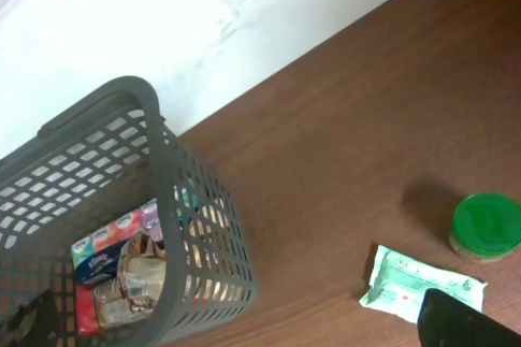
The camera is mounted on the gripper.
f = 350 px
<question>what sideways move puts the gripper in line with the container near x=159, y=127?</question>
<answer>Probably 8.6 centimetres to the left.</answer>
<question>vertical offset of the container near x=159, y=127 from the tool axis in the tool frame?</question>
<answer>Move 2.8 centimetres down.</answer>
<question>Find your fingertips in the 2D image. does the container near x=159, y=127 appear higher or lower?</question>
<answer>In the 2D image, the container near x=159, y=127 appears higher than the fingertips.</answer>
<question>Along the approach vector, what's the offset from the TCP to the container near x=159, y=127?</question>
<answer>Roughly 27.3 centimetres ahead of the tips.</answer>
